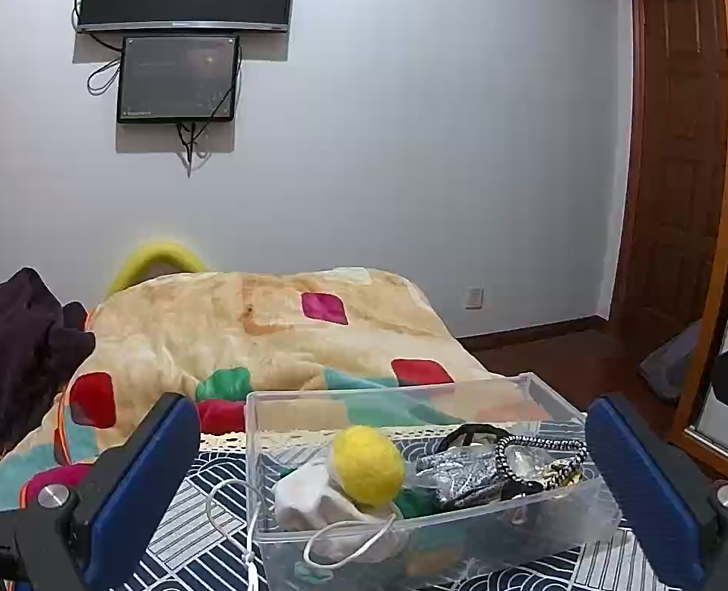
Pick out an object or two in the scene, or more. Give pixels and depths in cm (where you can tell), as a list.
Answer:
- yellow fuzzy ball [368, 466]: 24.4 cm
- clear plastic box [546, 538]
- white drawstring pouch [311, 498]: 22.8 cm
- orange patchwork blanket [257, 336]: 76.6 cm

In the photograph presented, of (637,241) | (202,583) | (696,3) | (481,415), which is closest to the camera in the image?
(202,583)

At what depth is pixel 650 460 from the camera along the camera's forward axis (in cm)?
7.7

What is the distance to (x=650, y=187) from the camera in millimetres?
1904

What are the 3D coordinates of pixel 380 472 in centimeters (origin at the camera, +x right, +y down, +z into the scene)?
(0.8, 9.8, 24.6)

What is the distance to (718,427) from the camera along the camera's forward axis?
1104mm

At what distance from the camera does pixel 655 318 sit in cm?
194.1

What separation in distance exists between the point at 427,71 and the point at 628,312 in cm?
153.8

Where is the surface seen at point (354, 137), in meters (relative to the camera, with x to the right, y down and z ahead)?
(-0.038, -0.563, 1.604)

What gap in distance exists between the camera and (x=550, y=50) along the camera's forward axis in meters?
1.768

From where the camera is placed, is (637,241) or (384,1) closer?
(384,1)

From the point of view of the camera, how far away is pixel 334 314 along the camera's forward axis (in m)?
0.870

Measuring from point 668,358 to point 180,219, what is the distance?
6.218 ft

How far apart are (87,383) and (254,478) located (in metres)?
0.504

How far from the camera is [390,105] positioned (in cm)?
161.0

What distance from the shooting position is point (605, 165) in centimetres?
206.6

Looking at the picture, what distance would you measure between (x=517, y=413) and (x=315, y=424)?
7.38 inches

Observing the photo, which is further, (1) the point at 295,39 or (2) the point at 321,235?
(2) the point at 321,235
